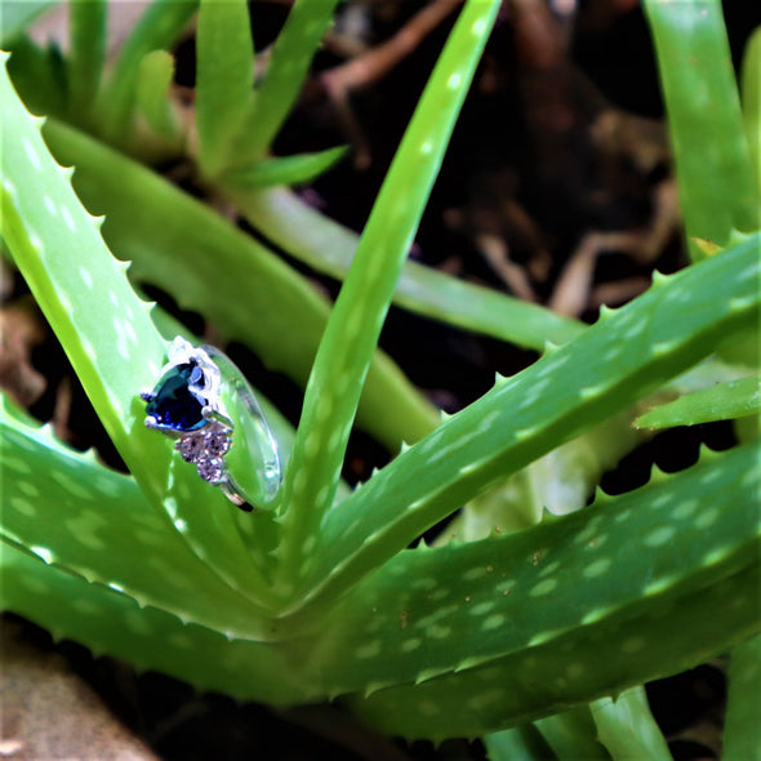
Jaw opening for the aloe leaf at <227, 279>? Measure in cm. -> ~1.4 cm.
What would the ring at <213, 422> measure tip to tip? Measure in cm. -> ~2.0 cm.
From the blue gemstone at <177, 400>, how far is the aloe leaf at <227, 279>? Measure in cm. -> ~7.7 cm.
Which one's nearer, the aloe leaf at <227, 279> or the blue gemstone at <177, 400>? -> The blue gemstone.
